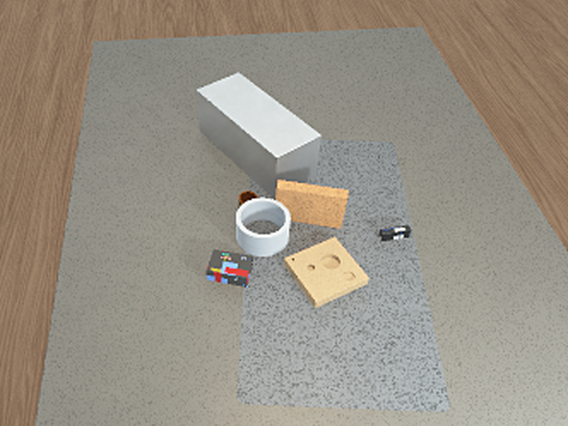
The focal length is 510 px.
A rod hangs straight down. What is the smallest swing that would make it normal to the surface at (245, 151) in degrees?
90 degrees
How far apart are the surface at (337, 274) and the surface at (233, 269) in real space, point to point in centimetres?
17 cm
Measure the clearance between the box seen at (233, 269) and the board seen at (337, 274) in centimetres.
5 cm
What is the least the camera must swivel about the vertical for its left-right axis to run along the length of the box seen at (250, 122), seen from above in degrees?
50 degrees
